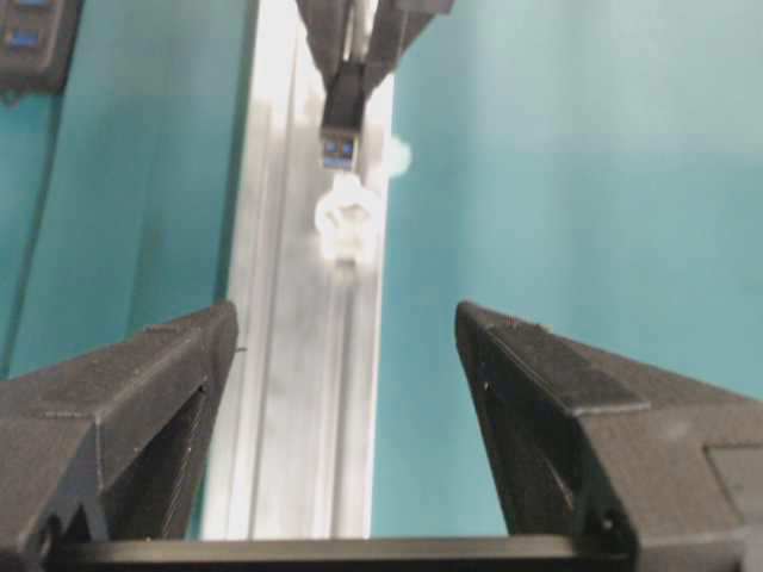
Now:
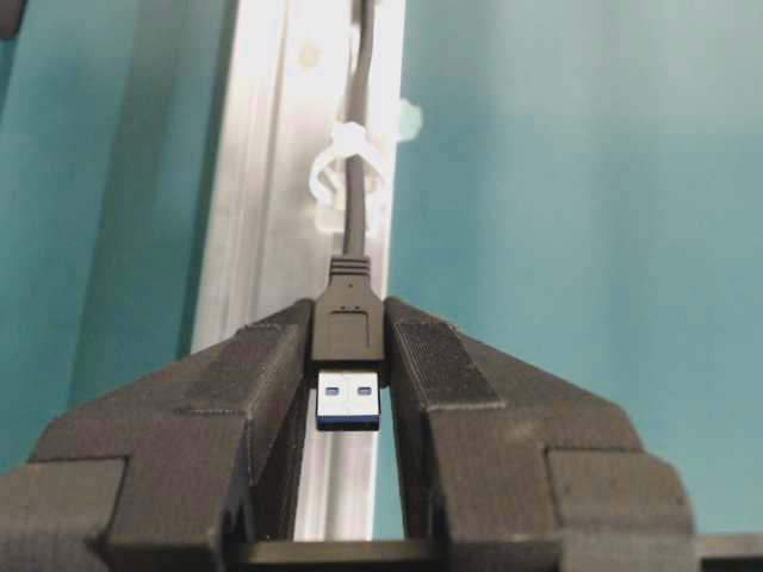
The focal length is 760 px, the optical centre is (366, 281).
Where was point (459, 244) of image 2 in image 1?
[443, 264]
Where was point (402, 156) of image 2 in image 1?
[394, 189]
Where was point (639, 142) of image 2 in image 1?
[599, 172]
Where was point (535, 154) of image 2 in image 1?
[509, 184]
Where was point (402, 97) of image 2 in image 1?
[393, 134]
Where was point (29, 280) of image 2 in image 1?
[82, 300]
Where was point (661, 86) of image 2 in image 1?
[618, 123]
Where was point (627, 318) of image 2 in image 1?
[588, 324]
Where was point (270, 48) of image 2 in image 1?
[280, 101]
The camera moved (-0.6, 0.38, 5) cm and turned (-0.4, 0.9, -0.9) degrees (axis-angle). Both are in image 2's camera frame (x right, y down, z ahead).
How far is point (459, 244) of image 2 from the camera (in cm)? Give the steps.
Same point in image 1: (443, 264)
Lens distortion: small
Without the rotation = (443, 264) rotated by (0.4, -0.9, 0.9) degrees = (431, 260)
Parallax in x = 431 - 459 = -28 px
Pixels from centre = 431 - 366 = 65 px
Depth = (focal length · move right - pixels from centre · move ahead) / parallax = (760 · (-0.6) - 65 · 5) / (-28) = (-456 - 325) / (-28) = -781 / (-28) = 27.9 cm
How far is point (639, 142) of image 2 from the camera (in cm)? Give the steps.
Same point in image 1: (599, 172)
Lens distortion: small
Without the rotation = (599, 172) rotated by (0.4, -0.9, 0.9) degrees = (588, 171)
Parallax in x = 588 - 639 = -51 px
Pixels from centre = 588 - 366 = 222 px
Depth = (focal length · move right - pixels from centre · move ahead) / parallax = (760 · (-0.6) - 222 · 5) / (-51) = (-456 - 1110) / (-51) = -1566 / (-51) = 30.7 cm
